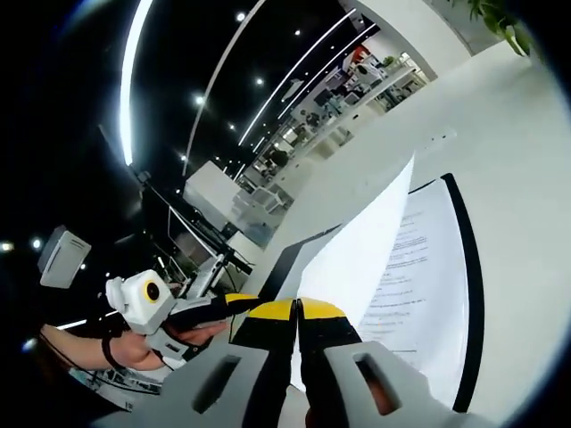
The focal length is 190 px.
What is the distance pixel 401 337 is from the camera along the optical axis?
12.6 cm

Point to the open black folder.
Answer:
(472,267)

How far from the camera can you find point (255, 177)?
4.904 metres

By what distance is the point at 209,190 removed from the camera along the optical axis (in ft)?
14.275

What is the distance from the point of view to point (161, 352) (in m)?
0.129

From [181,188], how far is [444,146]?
17.657 ft

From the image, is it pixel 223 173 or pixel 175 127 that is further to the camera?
pixel 223 173

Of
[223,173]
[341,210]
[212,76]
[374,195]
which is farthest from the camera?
[223,173]

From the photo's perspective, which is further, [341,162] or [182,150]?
[182,150]

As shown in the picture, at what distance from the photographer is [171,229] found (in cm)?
67.9

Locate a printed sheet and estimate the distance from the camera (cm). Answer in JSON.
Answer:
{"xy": [427, 267], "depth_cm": 15.8}

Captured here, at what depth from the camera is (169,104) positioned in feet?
7.378

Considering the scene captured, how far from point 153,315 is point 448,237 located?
0.355 m

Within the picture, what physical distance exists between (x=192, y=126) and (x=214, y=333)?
12.950 ft

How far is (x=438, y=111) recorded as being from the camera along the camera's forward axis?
1.112ft

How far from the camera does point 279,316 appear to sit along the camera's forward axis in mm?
89

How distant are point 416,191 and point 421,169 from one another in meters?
0.060

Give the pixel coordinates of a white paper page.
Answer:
(365,251)

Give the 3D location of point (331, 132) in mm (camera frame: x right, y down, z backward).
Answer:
(517, -1137, -2280)

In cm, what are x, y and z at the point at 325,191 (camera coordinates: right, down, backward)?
(11.9, -9.8, -67.1)
